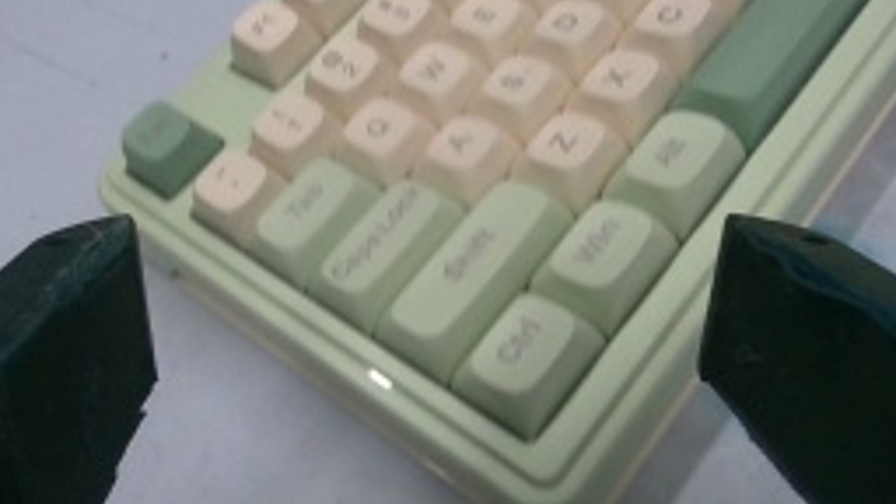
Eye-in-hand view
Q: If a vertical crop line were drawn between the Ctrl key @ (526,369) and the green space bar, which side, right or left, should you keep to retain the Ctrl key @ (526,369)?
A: Left.
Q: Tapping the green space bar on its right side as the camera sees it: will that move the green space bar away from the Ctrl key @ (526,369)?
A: No.
